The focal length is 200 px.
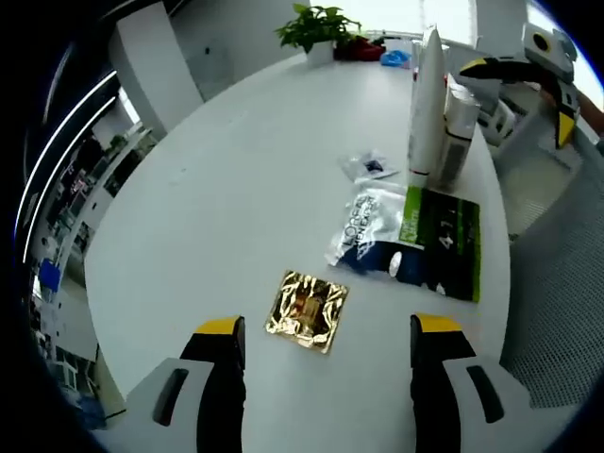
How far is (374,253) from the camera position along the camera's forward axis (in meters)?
0.18

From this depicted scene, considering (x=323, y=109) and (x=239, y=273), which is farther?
(x=323, y=109)

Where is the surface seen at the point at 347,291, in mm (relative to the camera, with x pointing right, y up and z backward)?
(24, -52, -173)

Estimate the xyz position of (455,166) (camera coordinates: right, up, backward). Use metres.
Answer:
(0.142, 0.070, -0.170)

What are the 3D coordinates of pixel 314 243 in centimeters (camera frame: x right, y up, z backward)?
(-0.7, -1.1, -20.5)

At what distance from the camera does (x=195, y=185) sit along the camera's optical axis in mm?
317

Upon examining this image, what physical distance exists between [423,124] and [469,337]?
19.5 cm

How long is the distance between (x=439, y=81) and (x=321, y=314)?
0.715ft

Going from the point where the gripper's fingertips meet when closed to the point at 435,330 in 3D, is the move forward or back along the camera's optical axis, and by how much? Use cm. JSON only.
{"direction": "back", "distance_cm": 4.4}

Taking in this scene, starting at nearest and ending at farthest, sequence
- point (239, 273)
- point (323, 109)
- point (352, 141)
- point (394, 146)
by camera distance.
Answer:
point (239, 273) → point (394, 146) → point (352, 141) → point (323, 109)

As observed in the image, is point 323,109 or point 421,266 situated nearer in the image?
point 421,266

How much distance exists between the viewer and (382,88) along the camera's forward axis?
1.347 feet

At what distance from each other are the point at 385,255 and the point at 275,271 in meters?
0.11

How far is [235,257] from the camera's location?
8.46 inches

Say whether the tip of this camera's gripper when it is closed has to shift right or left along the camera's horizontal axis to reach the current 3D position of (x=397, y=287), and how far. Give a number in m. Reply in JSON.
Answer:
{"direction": "right", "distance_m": 0.071}

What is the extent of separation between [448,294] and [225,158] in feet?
1.36

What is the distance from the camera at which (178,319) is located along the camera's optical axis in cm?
18.2

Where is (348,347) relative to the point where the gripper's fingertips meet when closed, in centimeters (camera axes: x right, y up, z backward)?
(2.5, -4.6, -2.3)

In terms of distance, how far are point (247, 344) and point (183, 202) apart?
28.0 centimetres

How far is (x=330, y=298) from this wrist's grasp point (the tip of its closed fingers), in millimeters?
50

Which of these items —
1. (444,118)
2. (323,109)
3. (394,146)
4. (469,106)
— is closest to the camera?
(469,106)

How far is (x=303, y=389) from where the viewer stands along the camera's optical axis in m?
0.13

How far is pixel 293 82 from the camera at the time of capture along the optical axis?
0.56 metres

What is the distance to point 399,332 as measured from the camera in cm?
14.5

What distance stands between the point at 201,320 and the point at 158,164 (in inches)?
23.06

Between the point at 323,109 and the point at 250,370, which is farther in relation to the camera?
the point at 323,109

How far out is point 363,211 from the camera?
21.2 centimetres
